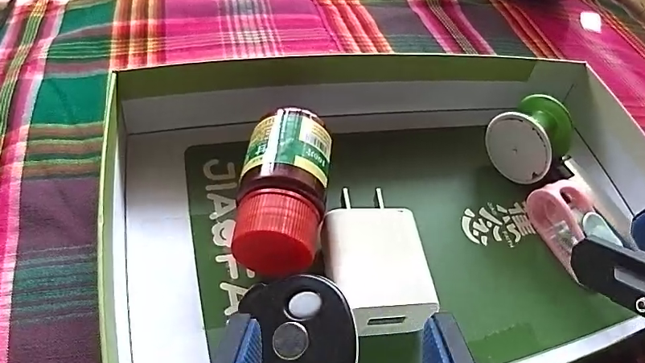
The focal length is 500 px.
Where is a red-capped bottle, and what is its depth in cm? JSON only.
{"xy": [284, 176], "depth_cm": 16.1}
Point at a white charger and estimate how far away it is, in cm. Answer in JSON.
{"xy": [380, 273], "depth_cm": 15.6}
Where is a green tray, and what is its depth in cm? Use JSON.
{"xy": [340, 73], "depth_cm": 21.1}
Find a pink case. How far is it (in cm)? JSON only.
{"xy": [557, 216], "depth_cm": 19.3}
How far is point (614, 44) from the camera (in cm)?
36.5
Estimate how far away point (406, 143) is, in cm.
22.7
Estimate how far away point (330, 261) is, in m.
0.159
